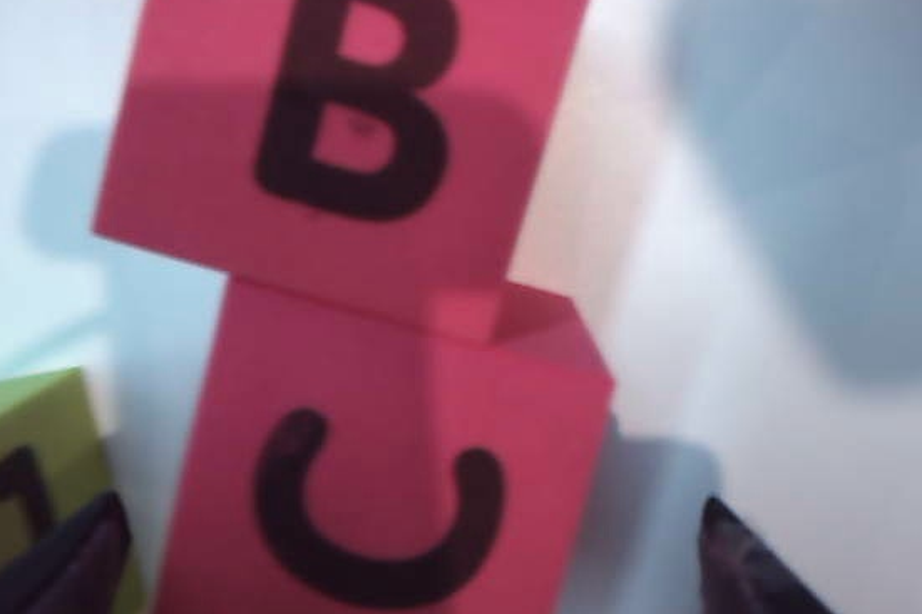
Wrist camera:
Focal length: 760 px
[request] Leave the leftmost of the two items and take the other. Which one gets taken, the pink-red block at (x=380, y=469) or the lime green block at (x=20, y=460)?
[reply] the pink-red block
[request] Which of left or right would make the claim 'the lime green block at (x=20, y=460) isn't on the gripper's ___' a lie, judging by the camera view?
[reply] left
